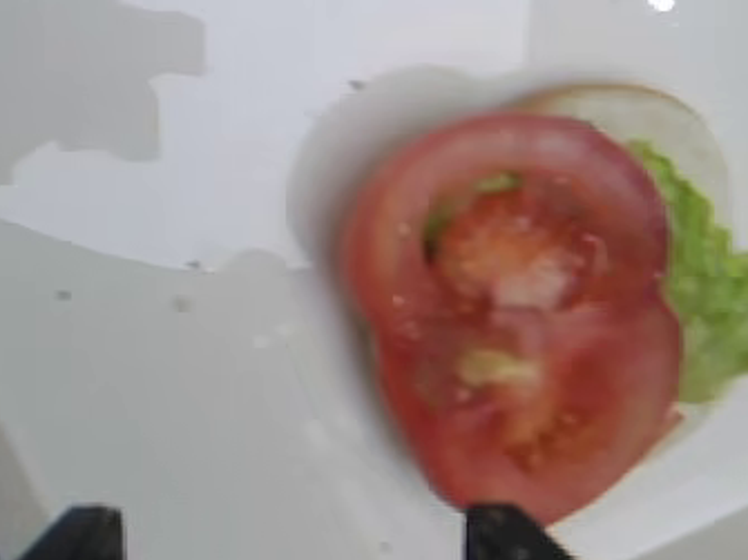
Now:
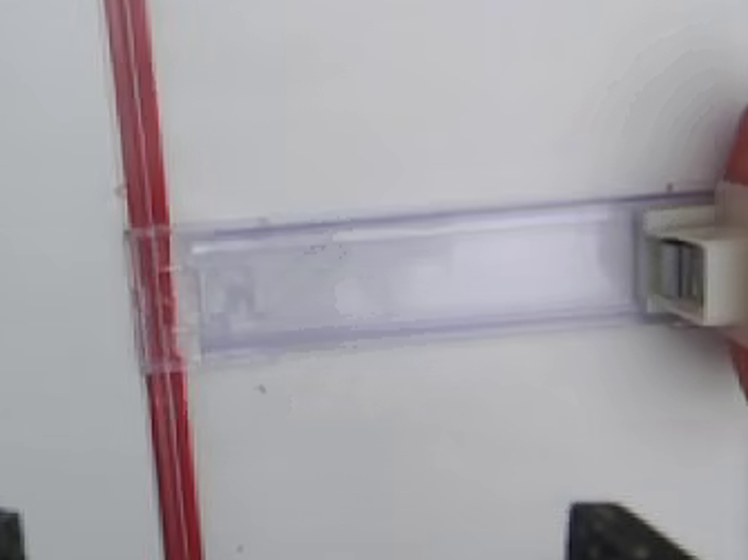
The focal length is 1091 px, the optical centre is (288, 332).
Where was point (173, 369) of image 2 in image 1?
out of view
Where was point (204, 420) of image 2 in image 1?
out of view
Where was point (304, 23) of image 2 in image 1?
out of view
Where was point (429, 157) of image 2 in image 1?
out of view
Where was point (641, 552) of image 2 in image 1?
on the gripper
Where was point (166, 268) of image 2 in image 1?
out of view
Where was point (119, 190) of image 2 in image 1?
out of view
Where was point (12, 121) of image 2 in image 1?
out of view
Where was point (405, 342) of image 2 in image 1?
out of view
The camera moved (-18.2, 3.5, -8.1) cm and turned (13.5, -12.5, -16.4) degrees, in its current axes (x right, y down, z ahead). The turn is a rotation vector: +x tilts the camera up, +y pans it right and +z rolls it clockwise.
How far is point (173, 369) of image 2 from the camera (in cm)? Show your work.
In image 1: out of view, so can't triangulate
Estimated depth ≈ 29.7 cm
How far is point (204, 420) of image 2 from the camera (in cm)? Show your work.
In image 1: out of view, so can't triangulate
Estimated depth ≈ 30.1 cm
